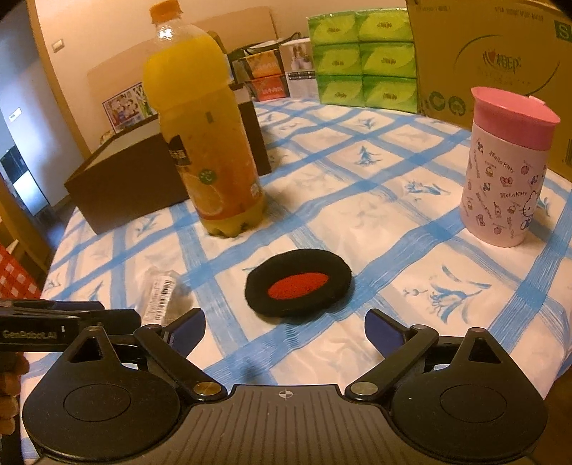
Is point x=271, y=281 in excess of 300 millimeters from the lens?
a: Yes
b: No
b
I'd like the distance from the camera to point x=132, y=296.
a: 271 millimeters
b: 558 millimeters
a
If you stretched a string from point x=461, y=141 straight to point x=132, y=296, how long would it be?
a: 244 millimeters
b: 533 millimeters
c: 112 millimeters
b
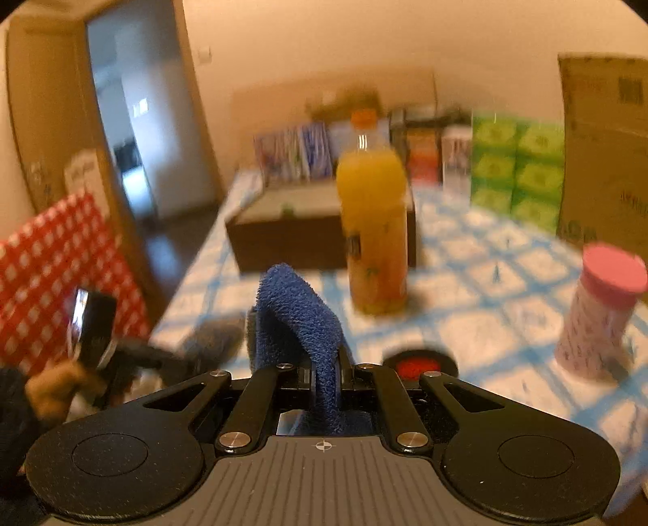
Is point x=199, y=237 in excess of 4000 millimeters from the lens?
a: Yes
b: No
b
I'd like the distance from the camera to point x=258, y=35.
a: 1424 millimeters
b: 776 millimeters
c: 423 millimeters
a
If you stretched a string from point x=342, y=96 straight to point x=182, y=373, how long would it be?
a: 849 millimeters
b: 1699 millimeters
c: 425 millimeters
b
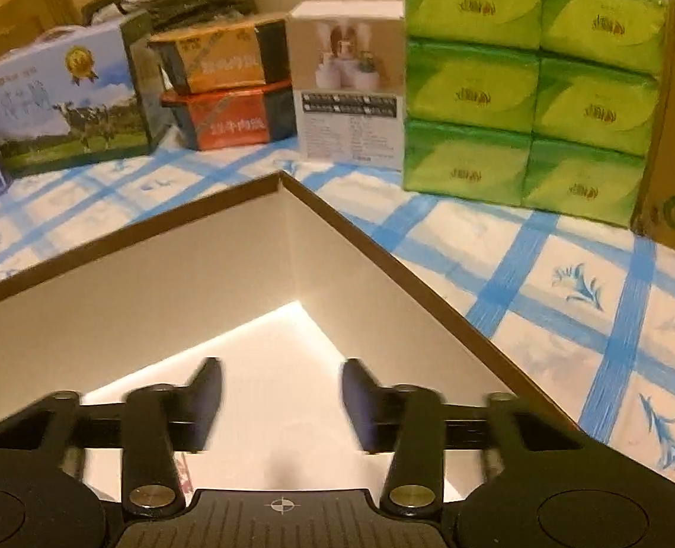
Is point x=158, y=340 in excess of 690 millimeters from the lens?
a: No
b: Yes
a
I'd like the distance from the camera to point x=152, y=310.
a: 153 millimeters
b: 273 millimeters
c: 86 millimeters
b
If you stretched a string from point x=158, y=321 straight to point x=158, y=340, how long would it be (millimetres)?
18 millimeters
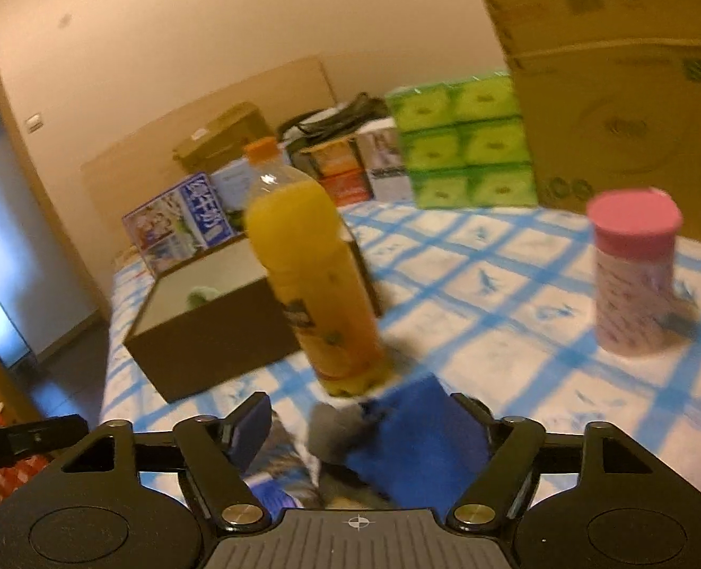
Is point x=337, y=1 in excess of 700 millimeters from the lens?
a: No
b: Yes
b
I'd like the distance from the camera to point x=37, y=180.
a: 1420 millimeters
b: 917 millimeters
c: 2199 millimeters
d: 3405 millimeters
a
If you stretched a string from point x=70, y=369 straight to point x=140, y=199, how long would it be?
a: 1471 millimeters
b: 742 millimeters
a
